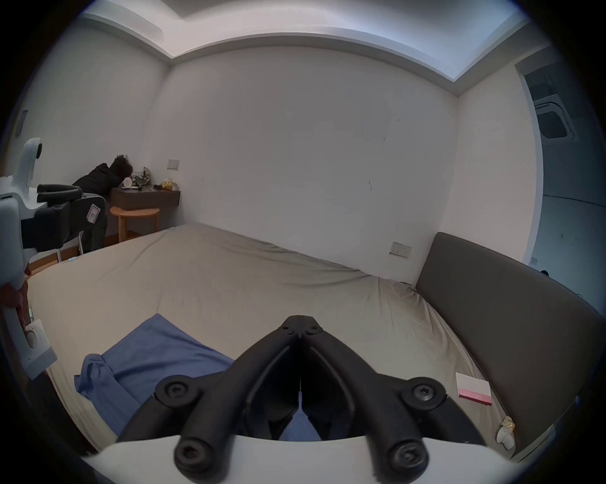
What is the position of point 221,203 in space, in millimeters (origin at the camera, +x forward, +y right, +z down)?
(1377, -687, -329)

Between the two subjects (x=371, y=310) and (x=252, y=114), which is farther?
(x=252, y=114)

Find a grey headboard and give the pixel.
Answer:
(507,311)

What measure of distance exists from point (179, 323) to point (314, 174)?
3.913ft

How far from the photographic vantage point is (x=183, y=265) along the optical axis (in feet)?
2.463

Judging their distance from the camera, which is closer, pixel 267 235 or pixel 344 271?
pixel 344 271

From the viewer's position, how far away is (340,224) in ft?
4.261

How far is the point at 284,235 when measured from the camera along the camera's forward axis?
1.370m

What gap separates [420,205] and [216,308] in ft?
4.797

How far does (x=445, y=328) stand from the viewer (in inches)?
28.35

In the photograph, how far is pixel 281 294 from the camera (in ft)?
2.555

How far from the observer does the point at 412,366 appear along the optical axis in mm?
474

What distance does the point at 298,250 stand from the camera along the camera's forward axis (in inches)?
54.55

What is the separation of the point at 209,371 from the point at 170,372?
0.104 metres

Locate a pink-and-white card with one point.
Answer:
(474, 387)

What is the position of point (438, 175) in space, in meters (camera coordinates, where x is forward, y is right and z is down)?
(1.103, 1.084, -0.535)

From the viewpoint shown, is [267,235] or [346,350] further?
[267,235]

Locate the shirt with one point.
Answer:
[156,354]

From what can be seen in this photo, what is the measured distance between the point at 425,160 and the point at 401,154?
0.731 feet

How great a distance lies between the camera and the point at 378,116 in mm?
1069
